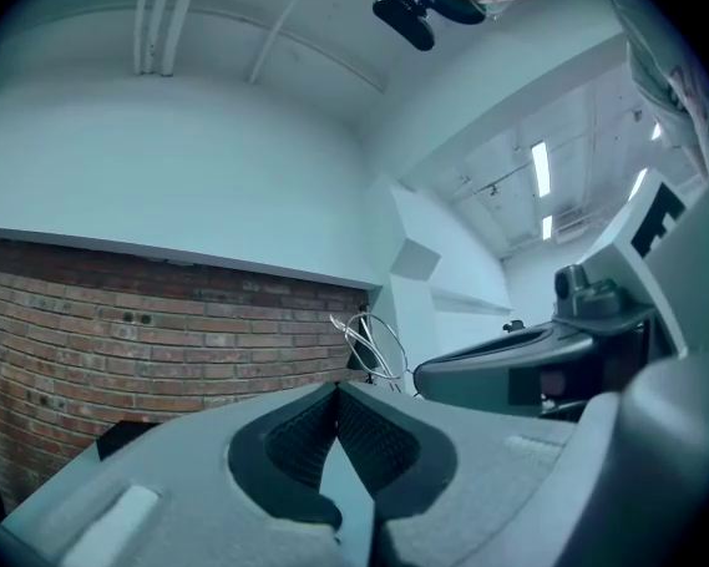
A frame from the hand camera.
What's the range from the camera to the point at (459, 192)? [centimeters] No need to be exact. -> 263 cm
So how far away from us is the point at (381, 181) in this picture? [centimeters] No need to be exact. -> 116 cm
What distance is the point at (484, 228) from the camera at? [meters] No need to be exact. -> 3.58 m
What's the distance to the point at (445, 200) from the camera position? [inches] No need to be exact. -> 109 in
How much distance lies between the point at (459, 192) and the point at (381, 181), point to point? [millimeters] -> 2220 mm
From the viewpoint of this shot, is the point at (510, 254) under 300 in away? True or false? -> true
